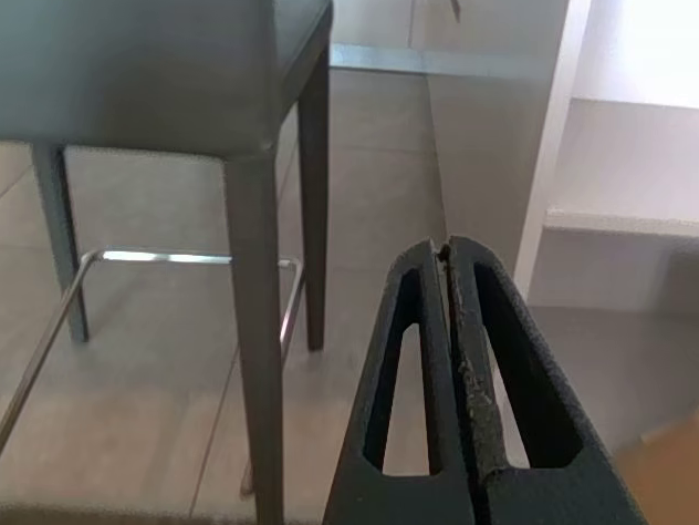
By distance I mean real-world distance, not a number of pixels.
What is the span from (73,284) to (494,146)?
0.66 meters

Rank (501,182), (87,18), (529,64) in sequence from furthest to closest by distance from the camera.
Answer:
(501,182) > (529,64) > (87,18)

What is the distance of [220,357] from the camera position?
1186mm

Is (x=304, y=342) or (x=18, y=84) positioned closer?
(x=18, y=84)

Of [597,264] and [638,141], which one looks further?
[597,264]

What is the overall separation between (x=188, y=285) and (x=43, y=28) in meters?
0.85

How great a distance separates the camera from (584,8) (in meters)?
0.56

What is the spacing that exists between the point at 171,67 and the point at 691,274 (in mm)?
878

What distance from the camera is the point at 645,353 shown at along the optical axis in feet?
3.41

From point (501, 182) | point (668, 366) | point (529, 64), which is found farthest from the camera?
point (668, 366)

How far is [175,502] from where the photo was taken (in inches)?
37.02

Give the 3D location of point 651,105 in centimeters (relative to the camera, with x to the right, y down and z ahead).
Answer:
(41.3, -21.2, 95.0)

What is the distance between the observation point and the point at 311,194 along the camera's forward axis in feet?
3.42

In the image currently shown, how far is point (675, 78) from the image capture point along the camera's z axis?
36.95 inches

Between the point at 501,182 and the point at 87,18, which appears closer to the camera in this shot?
the point at 87,18

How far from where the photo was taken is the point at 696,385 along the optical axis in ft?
3.20

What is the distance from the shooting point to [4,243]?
145.8 cm

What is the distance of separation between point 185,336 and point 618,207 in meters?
0.80

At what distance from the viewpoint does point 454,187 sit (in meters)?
1.33

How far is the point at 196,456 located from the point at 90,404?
200 millimetres

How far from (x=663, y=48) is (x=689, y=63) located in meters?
0.04

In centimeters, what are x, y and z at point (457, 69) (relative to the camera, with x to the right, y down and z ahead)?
(21.1, -37.0, 137.2)

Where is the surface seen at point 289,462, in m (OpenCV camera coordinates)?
(-0.082, 0.281, 1.003)
